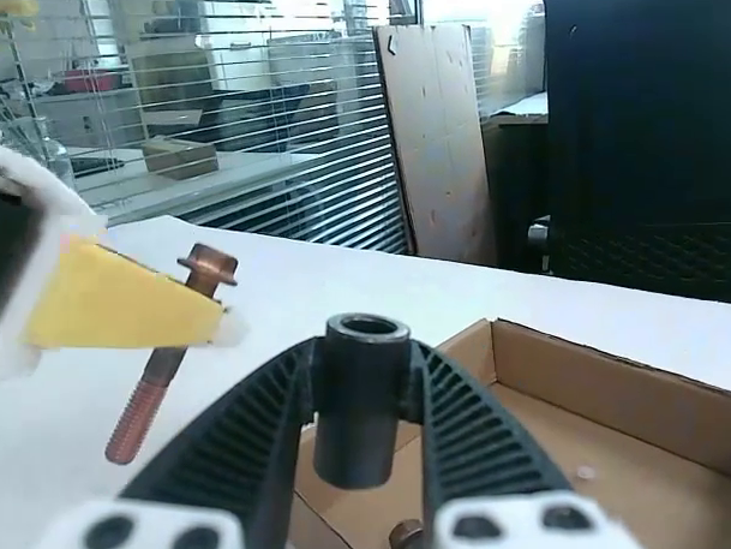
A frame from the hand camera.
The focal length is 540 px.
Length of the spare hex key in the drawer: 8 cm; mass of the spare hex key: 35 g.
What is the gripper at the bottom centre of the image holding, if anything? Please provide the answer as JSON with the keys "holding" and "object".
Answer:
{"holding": true, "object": "dark hollow metal cylinder"}
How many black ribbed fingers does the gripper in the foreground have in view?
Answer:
There are two black ribbed fingers in view.
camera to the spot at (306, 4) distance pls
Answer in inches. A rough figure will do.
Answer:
Approx. 41 inches.
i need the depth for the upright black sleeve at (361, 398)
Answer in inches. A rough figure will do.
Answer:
Approx. 5 inches.
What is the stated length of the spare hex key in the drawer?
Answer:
The stated length of the spare hex key is 8 cm.
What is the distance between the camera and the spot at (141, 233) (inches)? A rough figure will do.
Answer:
Approx. 25 inches.
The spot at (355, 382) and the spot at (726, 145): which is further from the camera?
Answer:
The spot at (726, 145).
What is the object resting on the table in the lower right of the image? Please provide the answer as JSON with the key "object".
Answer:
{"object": "open cardboard box"}
